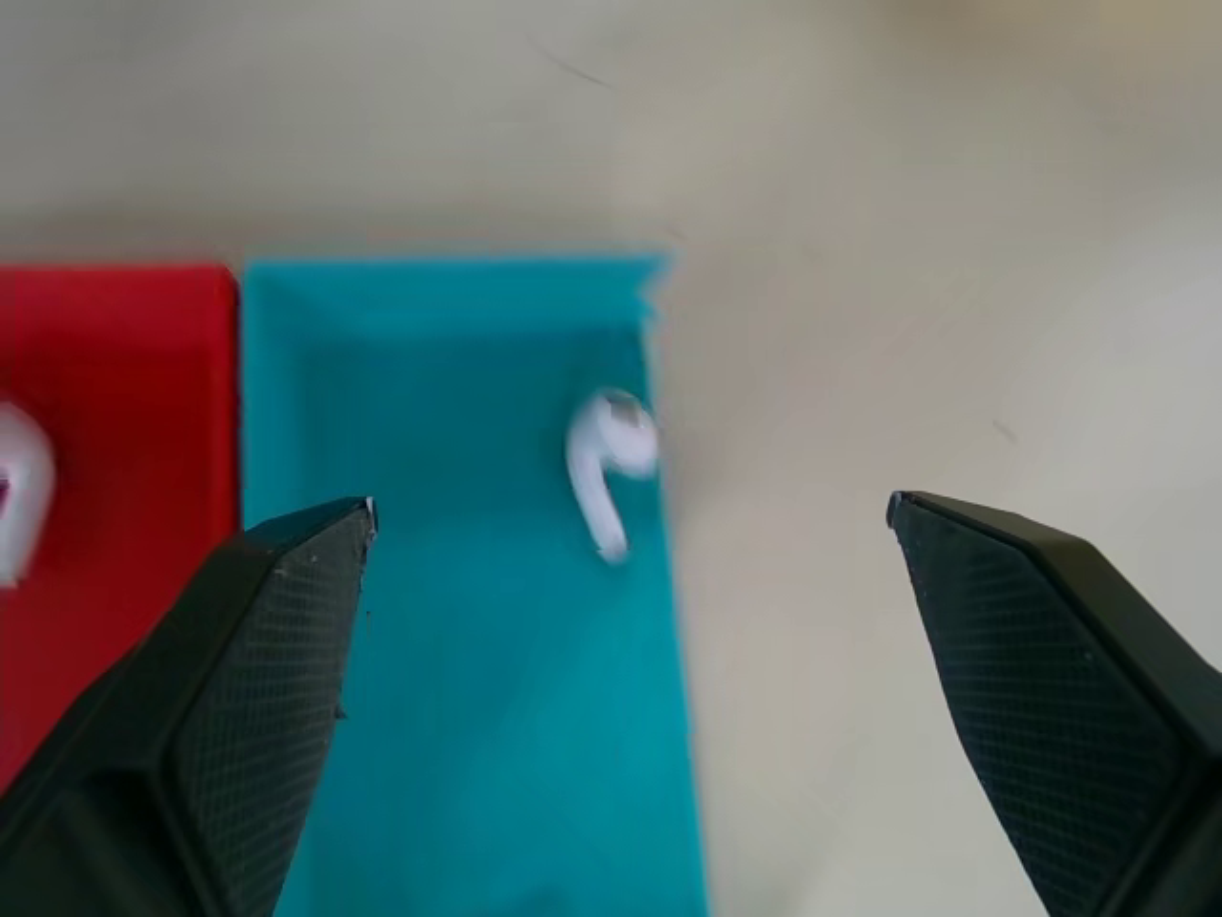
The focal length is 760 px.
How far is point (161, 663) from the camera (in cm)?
6.1
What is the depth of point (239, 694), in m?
0.064
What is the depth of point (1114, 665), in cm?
6.2
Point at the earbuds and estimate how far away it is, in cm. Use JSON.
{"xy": [606, 459], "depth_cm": 15.4}
